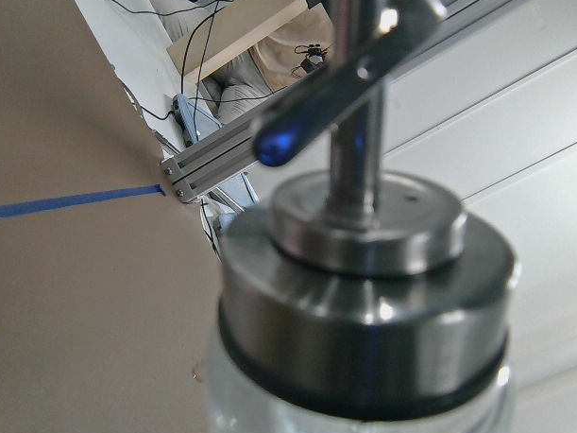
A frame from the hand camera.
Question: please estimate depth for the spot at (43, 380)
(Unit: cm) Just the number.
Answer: 29.3

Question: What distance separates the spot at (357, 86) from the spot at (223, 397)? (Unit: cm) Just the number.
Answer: 15.5

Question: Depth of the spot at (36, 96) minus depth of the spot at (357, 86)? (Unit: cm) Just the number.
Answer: 28.5

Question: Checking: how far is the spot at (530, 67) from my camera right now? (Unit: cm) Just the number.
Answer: 215.8

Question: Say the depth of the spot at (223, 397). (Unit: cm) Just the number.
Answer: 21.0

